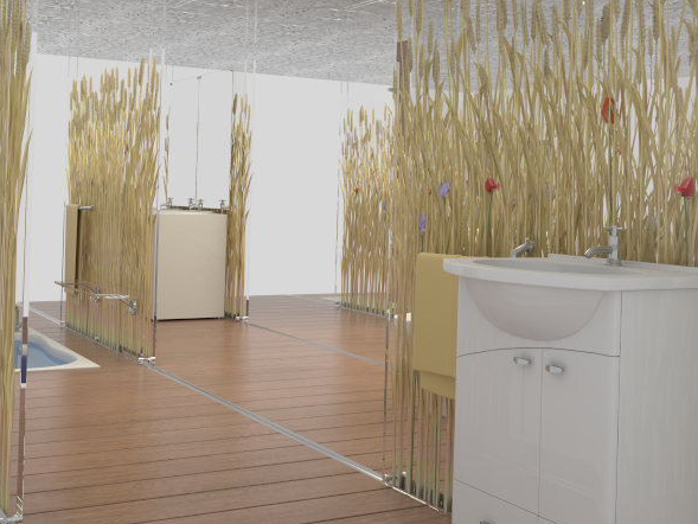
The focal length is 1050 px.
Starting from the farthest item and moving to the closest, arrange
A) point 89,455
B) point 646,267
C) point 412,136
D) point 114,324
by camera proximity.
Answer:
point 114,324 → point 89,455 → point 412,136 → point 646,267

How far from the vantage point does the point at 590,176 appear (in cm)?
267

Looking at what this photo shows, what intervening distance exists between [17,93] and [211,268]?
4999mm

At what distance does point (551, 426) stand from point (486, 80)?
1147 mm

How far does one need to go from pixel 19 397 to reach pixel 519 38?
5.72 feet

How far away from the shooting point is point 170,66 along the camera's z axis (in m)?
9.28

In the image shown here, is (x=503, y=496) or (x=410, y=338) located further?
(x=410, y=338)

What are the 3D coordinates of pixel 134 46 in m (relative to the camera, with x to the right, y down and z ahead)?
(-1.24, -1.24, 6.05)

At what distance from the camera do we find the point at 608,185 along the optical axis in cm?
261

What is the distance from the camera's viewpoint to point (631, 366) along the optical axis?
2.19 m

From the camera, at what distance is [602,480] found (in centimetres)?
220

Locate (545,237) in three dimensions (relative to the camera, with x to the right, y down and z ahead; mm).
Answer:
(533, -66, 2829)

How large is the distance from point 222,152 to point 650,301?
6.23 metres

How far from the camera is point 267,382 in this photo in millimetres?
5489

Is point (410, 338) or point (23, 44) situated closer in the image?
point (23, 44)

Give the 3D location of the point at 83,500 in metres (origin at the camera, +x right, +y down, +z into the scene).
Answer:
(-0.83, 0.74, 3.38)

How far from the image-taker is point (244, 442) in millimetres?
4177

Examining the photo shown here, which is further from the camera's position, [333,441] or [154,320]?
[154,320]

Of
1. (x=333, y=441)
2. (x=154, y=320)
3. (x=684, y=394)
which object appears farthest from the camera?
(x=154, y=320)

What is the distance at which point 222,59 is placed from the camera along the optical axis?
8.20m

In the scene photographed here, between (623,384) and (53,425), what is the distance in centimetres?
289

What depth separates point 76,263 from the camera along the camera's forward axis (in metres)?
6.92

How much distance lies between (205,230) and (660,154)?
583cm
